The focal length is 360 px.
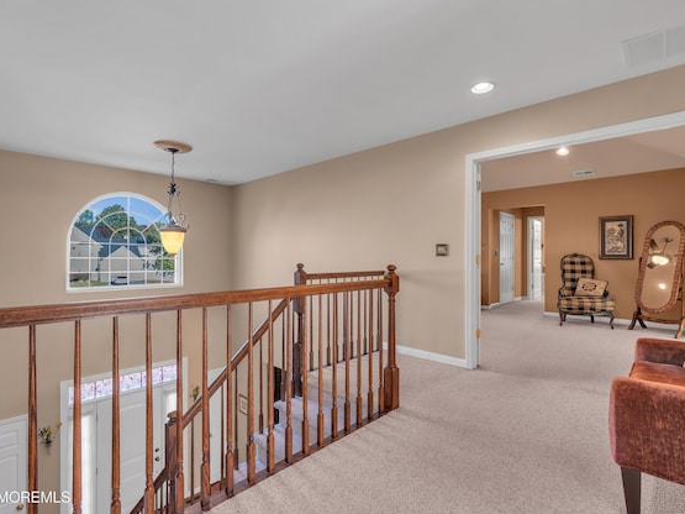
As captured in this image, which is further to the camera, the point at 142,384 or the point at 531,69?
the point at 142,384

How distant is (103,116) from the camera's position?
11.1ft

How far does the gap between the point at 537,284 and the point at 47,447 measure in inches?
396

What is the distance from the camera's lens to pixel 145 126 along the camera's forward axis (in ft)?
12.0

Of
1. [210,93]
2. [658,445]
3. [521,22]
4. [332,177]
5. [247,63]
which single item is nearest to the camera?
[658,445]

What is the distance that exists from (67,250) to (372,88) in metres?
4.54

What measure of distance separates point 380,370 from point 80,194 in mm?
4791

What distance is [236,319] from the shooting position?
638cm

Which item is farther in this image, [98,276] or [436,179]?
[98,276]

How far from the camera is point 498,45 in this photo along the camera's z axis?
7.34ft

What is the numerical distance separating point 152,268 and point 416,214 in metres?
4.29

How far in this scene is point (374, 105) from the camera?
3132mm

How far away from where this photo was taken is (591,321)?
18.9 ft

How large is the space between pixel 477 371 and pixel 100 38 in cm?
379

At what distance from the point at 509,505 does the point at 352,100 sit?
2.87 m

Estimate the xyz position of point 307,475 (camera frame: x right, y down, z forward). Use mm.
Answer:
(-174, 1098, 1834)

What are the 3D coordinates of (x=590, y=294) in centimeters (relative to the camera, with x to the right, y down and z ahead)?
(398, 60, 585)

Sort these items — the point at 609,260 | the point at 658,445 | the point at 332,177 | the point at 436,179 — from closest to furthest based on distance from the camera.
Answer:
the point at 658,445, the point at 436,179, the point at 332,177, the point at 609,260

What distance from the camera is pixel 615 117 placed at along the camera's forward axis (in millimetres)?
2708

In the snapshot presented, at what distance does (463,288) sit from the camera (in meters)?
3.49

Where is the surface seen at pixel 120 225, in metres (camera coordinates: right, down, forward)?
(-3.31, -0.47, 5.43)

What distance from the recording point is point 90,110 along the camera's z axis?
325 cm

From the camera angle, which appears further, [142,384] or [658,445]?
[142,384]
